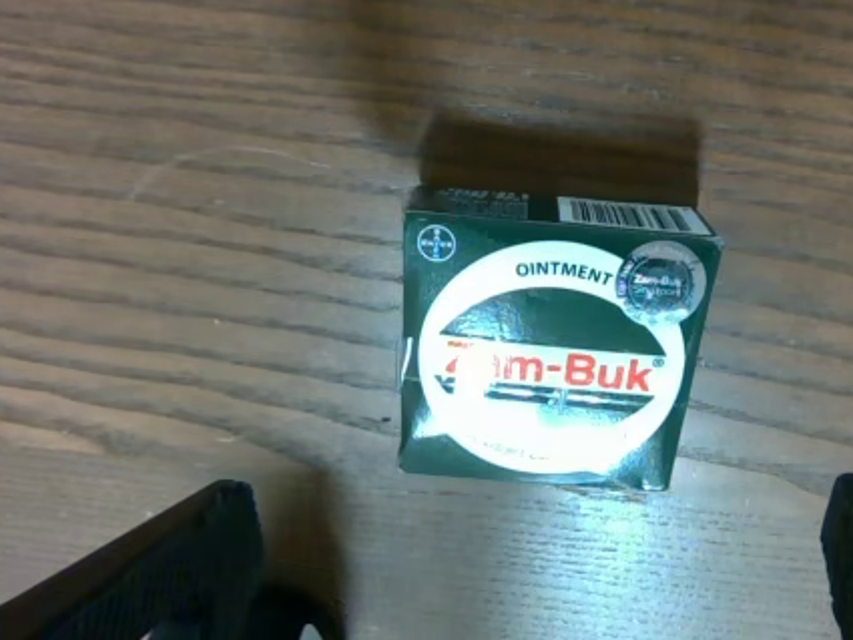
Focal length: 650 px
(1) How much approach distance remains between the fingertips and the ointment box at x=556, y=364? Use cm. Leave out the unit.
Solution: 4.4
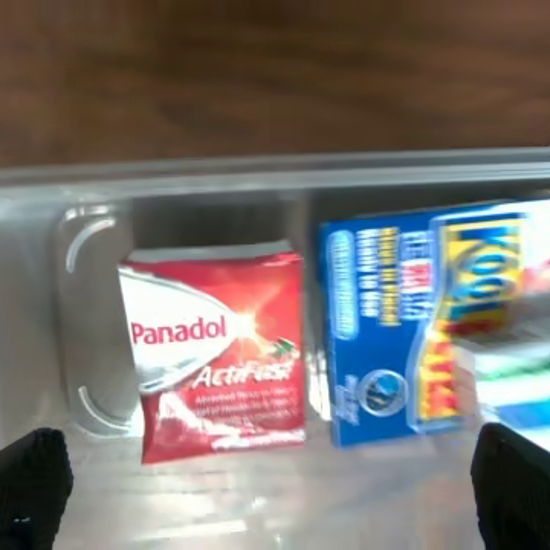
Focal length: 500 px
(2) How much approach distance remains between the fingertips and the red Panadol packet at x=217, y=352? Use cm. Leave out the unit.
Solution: 9.2
